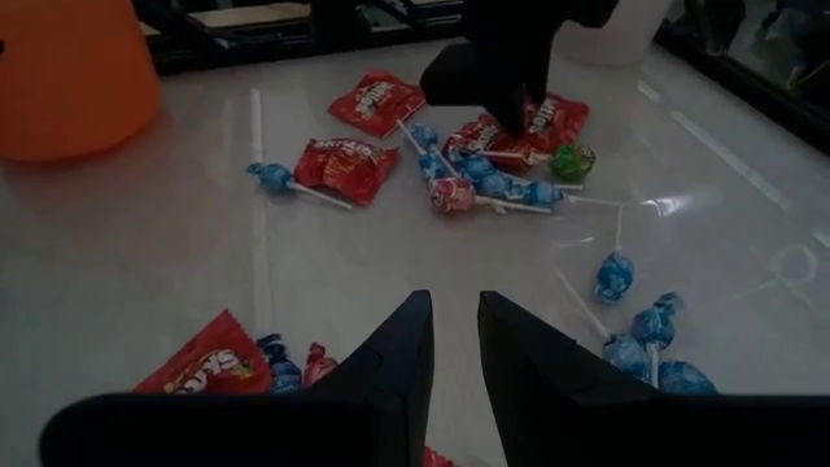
Would the blue-wrapped lollipop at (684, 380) appear on the right or left if this photo were shown mirrored?
left
From the camera's view, which side of the gripper, right or left, is the same side the red packet at (217, 365) is on?
left
Looking from the camera, on which side of the blue-wrapped lollipop would you find the red packet at (217, 365), right or left?
left
